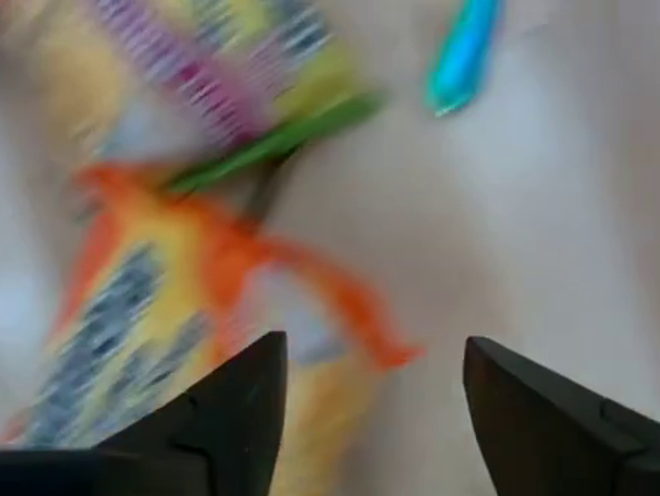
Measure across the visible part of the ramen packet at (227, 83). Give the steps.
Actual size ≈ 10.8 cm
Endpoints: (36, 83), (359, 83)
Apparent size = 359 − 36 = 323 px
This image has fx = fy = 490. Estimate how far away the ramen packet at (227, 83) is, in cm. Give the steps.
Distance = focal length × actual size / apparent size = 490 × 10.8 / 323 = 16.4 cm
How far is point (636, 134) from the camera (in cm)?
16.8
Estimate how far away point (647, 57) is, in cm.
16.6
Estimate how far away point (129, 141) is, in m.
0.155
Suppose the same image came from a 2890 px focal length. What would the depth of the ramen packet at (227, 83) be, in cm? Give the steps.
Distance = focal length × actual size / apparent size = 2890 × 10.8 / 323 = 96.6 cm
